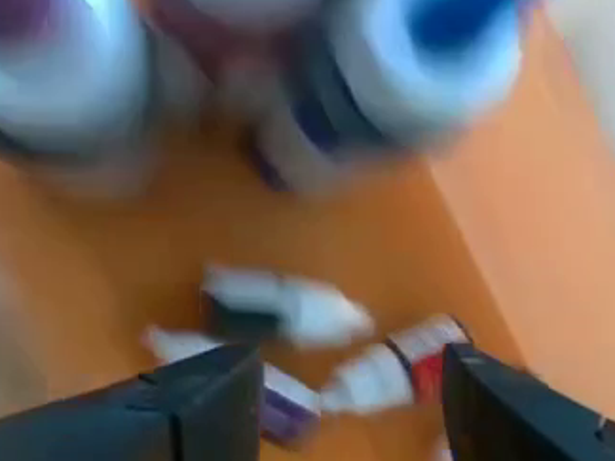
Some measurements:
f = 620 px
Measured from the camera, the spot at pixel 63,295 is 17 cm away.
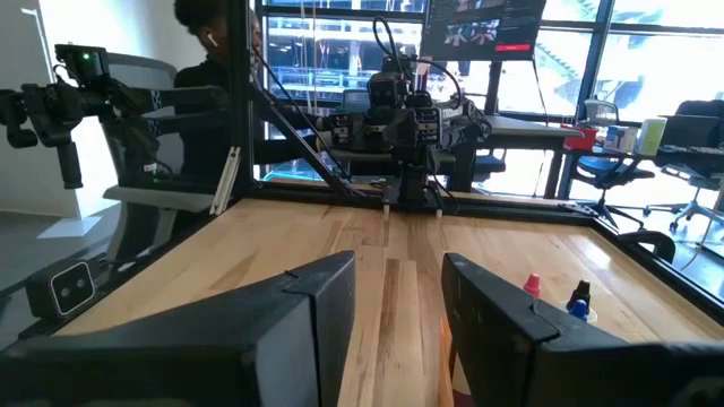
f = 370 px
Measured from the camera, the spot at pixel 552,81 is 296 cm away.
